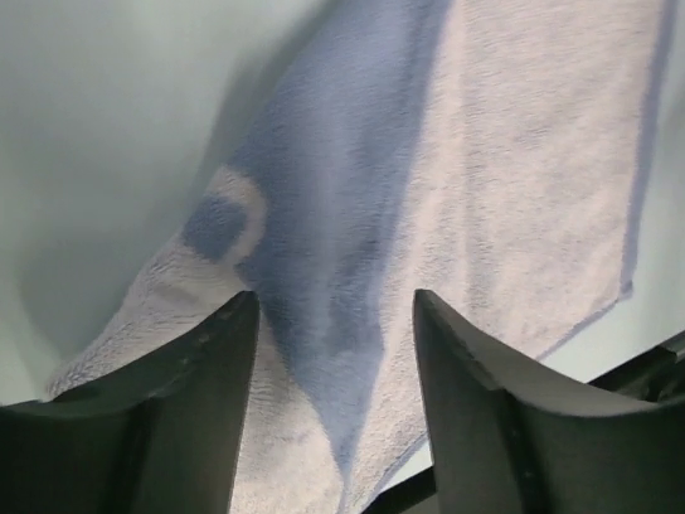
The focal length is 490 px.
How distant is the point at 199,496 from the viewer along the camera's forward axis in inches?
3.63

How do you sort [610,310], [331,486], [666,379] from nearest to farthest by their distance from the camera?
[331,486] < [610,310] < [666,379]

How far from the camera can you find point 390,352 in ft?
0.701

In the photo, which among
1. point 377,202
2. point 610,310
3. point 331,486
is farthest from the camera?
point 610,310

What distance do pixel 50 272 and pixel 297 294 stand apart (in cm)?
7.8

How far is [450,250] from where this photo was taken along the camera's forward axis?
0.718 ft

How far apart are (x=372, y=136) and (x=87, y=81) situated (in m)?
0.089

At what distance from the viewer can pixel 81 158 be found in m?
0.132

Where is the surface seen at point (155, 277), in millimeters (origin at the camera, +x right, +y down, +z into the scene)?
(-57, 6, 149)

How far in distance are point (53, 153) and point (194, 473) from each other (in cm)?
9.2

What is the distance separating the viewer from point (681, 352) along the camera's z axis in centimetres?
39.8

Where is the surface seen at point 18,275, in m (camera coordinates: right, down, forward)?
(-0.090, 0.005, 0.135)

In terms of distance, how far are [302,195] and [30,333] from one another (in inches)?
3.60

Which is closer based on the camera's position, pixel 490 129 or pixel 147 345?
pixel 147 345

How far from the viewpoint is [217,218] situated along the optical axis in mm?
155

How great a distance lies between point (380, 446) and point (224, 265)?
12.4 cm

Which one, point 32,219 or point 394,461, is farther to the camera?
point 394,461

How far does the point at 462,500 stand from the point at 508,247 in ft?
0.532

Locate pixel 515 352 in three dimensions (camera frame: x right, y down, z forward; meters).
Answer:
(0.033, 0.018, 0.096)

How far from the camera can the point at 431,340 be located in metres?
0.127

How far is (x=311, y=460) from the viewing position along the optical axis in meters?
0.207

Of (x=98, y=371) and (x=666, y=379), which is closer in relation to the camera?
(x=98, y=371)

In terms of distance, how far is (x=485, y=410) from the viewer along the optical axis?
0.264 ft
